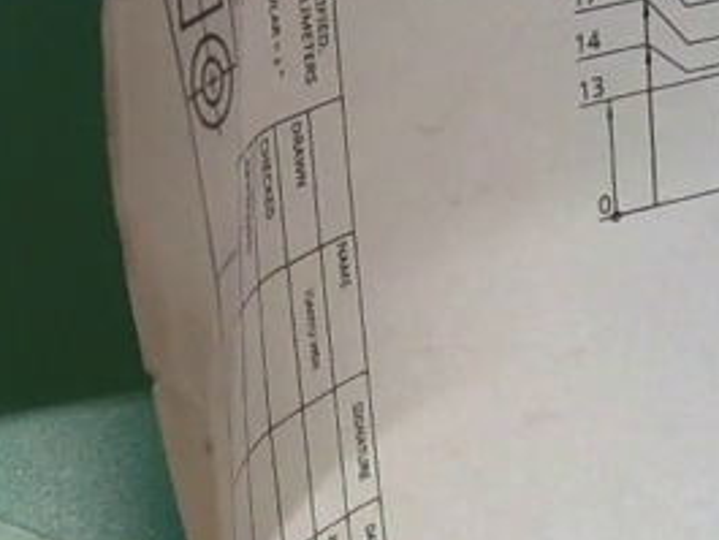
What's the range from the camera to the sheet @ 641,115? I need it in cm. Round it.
12

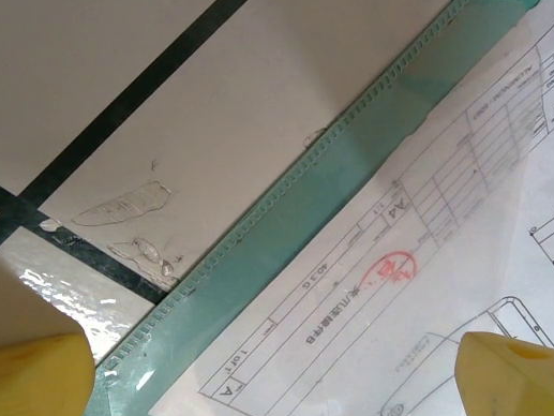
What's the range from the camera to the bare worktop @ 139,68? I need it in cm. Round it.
7

